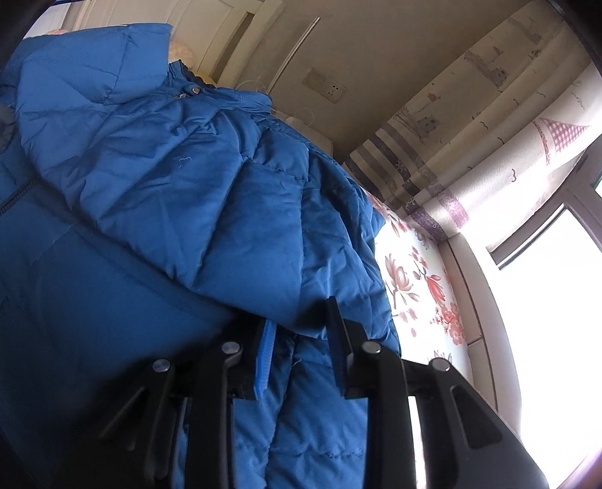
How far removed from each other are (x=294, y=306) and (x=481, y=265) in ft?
1.278

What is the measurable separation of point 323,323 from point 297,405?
44 mm

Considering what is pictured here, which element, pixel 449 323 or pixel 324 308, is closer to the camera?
pixel 324 308

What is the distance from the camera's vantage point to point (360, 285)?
13.9 centimetres

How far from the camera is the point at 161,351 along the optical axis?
0.072 meters

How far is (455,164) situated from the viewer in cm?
34.2

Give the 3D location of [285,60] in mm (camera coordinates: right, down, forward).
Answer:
(-62, -769, 726)

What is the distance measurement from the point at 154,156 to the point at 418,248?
1.239 feet

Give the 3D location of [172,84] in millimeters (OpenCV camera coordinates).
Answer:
(-167, -214, 213)

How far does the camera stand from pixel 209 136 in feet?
0.488

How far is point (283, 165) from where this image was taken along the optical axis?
0.567 ft

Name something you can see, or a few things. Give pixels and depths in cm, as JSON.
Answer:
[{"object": "floral bedsheet", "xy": [421, 286], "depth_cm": 28.0}]

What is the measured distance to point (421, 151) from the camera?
2.006 ft

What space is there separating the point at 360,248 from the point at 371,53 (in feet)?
3.167

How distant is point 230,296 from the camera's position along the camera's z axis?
0.319ft

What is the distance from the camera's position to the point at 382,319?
133 millimetres

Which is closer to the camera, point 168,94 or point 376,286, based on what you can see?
point 376,286

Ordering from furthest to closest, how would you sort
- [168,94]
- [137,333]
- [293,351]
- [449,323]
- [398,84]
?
[398,84], [449,323], [168,94], [293,351], [137,333]
